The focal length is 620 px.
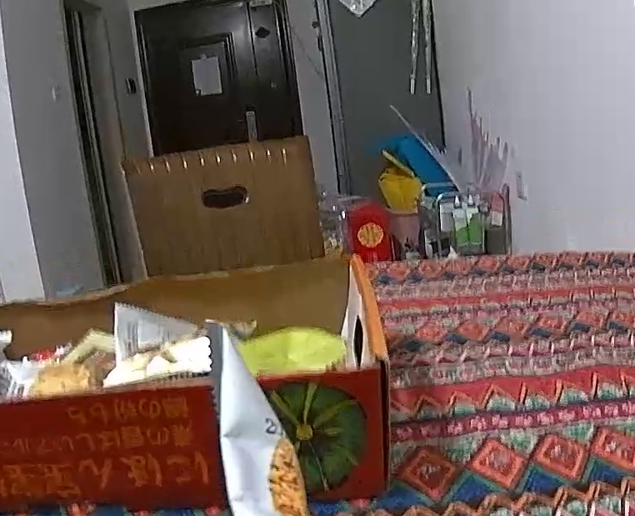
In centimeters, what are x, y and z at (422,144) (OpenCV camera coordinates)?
(46.3, -51.6, 272.5)

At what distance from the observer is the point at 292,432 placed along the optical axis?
10.48 inches

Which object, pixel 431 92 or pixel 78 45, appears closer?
pixel 431 92

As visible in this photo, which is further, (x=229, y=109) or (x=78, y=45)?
(x=229, y=109)

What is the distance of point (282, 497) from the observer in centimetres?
10.5

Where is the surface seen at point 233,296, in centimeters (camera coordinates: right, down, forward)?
(-6.6, 3.0, 48.5)

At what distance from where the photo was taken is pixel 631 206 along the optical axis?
3.860 ft

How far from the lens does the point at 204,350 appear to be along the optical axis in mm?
281

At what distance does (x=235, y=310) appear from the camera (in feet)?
1.597

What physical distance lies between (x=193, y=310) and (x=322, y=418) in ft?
0.806

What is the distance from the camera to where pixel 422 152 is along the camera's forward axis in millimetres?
2731

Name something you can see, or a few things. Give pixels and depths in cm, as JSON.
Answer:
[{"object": "white snack packet", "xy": [262, 466], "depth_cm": 11.1}]

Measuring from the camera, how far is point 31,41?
9.312 feet

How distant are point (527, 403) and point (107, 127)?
407.0 centimetres

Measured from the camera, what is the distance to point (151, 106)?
477.8cm

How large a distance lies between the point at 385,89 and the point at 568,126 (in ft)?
5.504

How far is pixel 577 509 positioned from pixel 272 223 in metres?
1.069

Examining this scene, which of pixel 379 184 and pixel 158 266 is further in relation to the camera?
pixel 379 184
